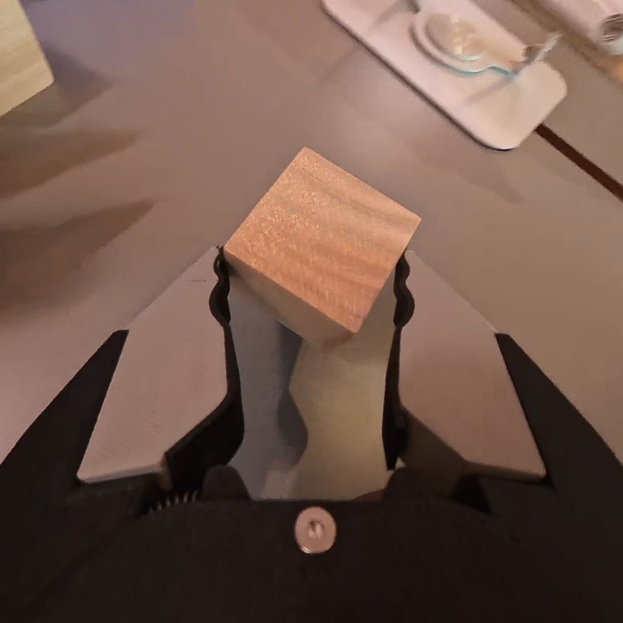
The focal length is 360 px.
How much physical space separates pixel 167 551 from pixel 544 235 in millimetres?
313

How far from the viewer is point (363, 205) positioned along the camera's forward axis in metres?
0.124

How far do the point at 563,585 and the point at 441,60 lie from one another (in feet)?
1.238

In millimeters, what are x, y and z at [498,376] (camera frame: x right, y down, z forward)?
(41, 14, 80)

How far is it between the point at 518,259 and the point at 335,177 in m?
0.194

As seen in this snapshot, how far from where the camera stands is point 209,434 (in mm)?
70

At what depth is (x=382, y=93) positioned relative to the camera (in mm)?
283

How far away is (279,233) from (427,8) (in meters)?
0.366

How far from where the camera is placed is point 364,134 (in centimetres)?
26.3

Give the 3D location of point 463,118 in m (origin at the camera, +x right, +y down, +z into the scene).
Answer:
(0.129, -0.165, 0.290)

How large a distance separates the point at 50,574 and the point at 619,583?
0.251 ft

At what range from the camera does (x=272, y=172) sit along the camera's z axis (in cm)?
23.1

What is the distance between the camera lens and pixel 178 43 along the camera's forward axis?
248 mm

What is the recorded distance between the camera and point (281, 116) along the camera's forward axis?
248mm

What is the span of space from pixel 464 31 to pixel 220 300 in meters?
0.387

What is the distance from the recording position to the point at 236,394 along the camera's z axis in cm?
7.7

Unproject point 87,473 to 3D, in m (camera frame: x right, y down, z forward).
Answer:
(-0.037, 0.027, 0.063)

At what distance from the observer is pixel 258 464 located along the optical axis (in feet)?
0.574
